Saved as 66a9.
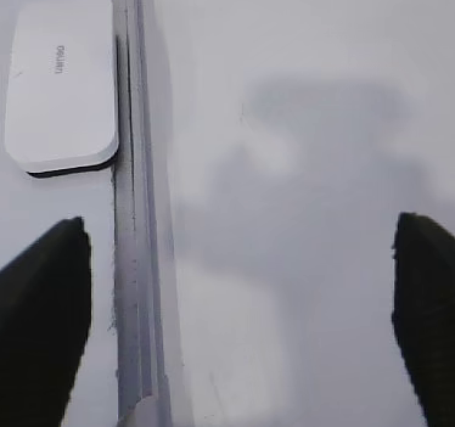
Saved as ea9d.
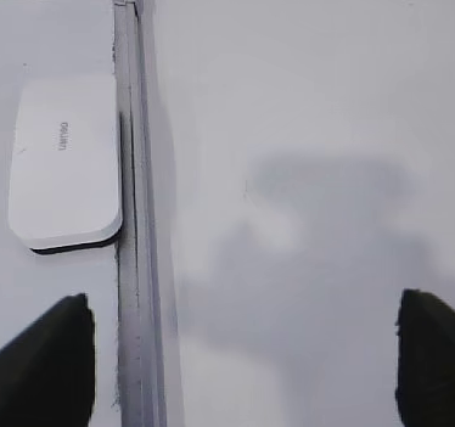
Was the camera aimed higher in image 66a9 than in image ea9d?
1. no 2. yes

1

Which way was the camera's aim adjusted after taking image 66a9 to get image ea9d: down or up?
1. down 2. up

2

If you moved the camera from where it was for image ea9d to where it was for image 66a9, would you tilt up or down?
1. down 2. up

1

